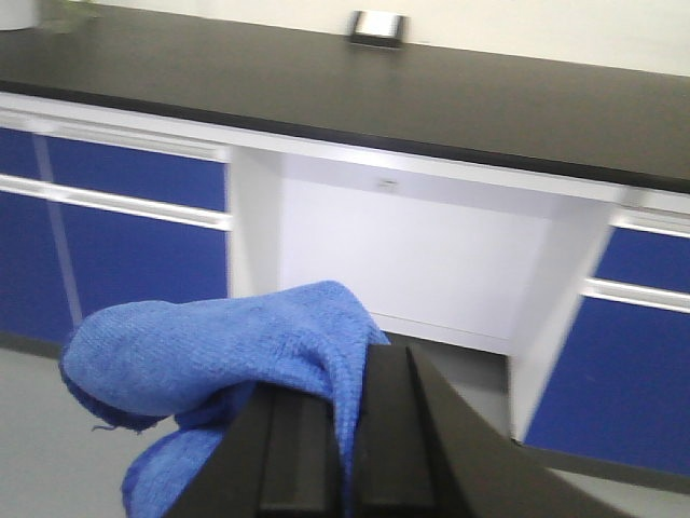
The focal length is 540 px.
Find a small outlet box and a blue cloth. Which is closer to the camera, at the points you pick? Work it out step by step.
Small outlet box: pixel (377, 26), depth: about 144.6 cm
Blue cloth: pixel (217, 350), depth: about 11.1 cm
Comparison: 11.1 < 144.6
Closer to the camera: blue cloth
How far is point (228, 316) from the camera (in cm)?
12.0
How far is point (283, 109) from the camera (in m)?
0.958
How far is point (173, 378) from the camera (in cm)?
11.6
